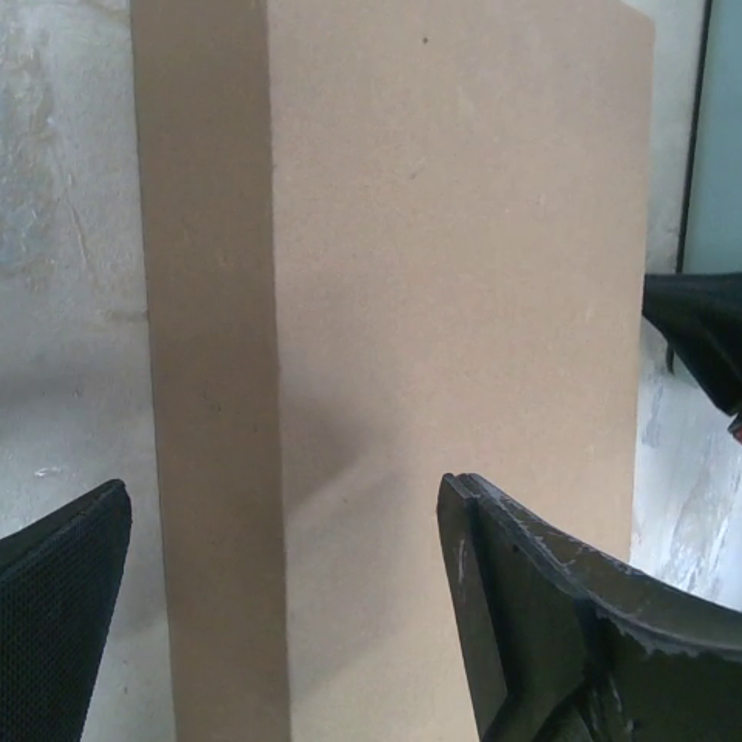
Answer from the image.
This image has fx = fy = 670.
Q1. Measure the gap from the fingertips to the cardboard seen at 394,146. Measure in m. A rough figure will do. Format: JSON
A1. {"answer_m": 0.08}

